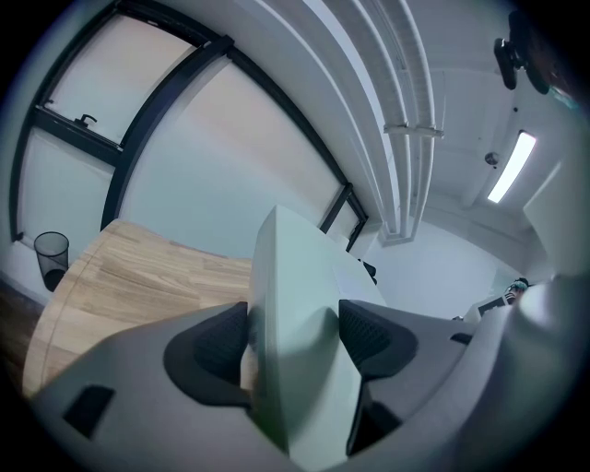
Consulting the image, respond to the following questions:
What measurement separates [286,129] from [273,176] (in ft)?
1.216

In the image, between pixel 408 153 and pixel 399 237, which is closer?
pixel 408 153

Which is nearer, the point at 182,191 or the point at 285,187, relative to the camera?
the point at 182,191

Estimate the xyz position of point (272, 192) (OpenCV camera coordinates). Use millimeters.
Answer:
(-175, -347, 1033)

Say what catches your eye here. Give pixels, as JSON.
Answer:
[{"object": "folder", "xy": [289, 317]}]

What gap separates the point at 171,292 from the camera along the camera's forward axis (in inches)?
10.00

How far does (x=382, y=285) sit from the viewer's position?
242.1cm

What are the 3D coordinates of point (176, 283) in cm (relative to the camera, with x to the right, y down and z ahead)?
(-30.6, 12.0, 28.7)

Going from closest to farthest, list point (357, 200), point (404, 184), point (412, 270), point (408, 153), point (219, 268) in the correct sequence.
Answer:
point (219, 268) → point (408, 153) → point (404, 184) → point (357, 200) → point (412, 270)

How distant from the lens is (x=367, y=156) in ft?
3.461

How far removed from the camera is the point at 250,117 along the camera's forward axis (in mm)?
705

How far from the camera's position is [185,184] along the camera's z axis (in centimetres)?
66.0

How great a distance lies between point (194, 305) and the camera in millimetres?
270

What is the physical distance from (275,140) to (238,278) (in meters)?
0.929

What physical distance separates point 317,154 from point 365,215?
52.53 inches

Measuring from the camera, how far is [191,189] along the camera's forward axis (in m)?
0.690

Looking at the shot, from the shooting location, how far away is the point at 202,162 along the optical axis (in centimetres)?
66.8

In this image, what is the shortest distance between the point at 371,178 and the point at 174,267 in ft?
5.160
